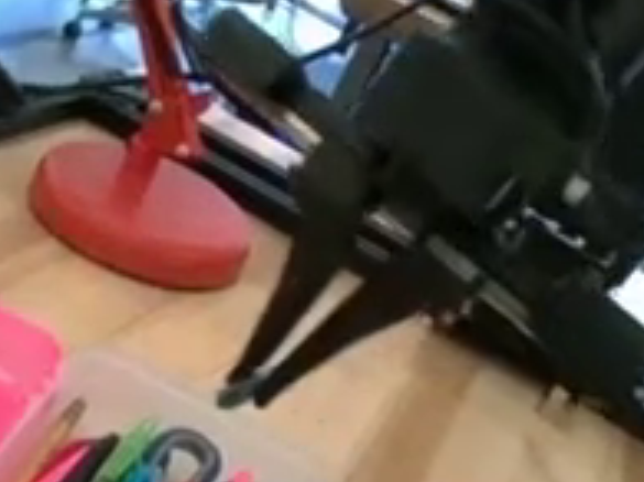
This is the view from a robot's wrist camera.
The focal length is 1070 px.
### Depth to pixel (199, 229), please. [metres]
Somewhere near 0.681 m.

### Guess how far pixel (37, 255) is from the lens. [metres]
Looks like 0.615 m.

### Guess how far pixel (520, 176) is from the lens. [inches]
About 13.6 in from the camera.

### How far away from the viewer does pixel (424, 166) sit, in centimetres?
Roughly 34.9 cm.

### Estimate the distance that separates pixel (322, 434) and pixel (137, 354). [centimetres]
Around 10.9 cm, point to point.

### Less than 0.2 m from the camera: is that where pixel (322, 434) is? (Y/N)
N

